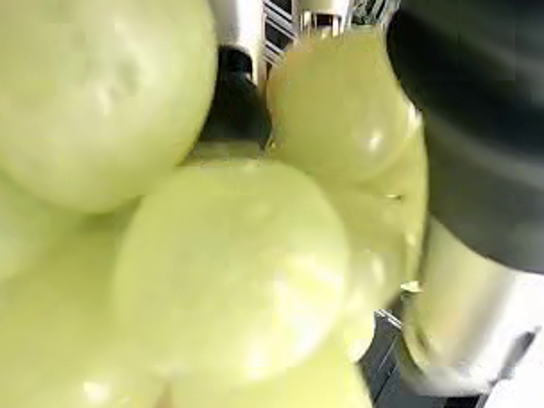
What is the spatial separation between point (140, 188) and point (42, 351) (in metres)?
0.027

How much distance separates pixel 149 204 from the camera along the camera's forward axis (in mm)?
74

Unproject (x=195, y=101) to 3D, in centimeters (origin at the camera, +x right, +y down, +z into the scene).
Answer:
(-0.9, -1.2, 7.0)

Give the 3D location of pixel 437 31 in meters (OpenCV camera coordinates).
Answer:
(0.017, -0.017, 0.058)

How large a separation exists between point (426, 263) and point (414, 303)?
11 mm

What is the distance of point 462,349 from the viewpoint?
0.085m

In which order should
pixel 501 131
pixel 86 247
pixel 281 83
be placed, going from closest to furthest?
pixel 501 131 < pixel 86 247 < pixel 281 83

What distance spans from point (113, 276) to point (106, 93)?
2.5 cm

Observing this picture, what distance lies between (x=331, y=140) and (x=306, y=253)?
4.7 cm

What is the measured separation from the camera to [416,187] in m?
0.105

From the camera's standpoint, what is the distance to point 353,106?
10.8 cm

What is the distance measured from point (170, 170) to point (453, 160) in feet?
0.116

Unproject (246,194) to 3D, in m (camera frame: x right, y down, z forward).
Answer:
(-0.003, -0.001, 0.069)

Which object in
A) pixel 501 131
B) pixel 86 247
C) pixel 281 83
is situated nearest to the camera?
pixel 501 131

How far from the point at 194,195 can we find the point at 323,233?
0.017 m

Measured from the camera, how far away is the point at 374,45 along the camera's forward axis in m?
0.110

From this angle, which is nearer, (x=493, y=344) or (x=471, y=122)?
(x=471, y=122)

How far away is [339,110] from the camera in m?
0.109

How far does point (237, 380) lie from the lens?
2.67 inches

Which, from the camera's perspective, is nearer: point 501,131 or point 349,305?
point 501,131

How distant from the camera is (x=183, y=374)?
7.0 cm

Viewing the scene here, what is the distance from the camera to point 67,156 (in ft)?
0.215
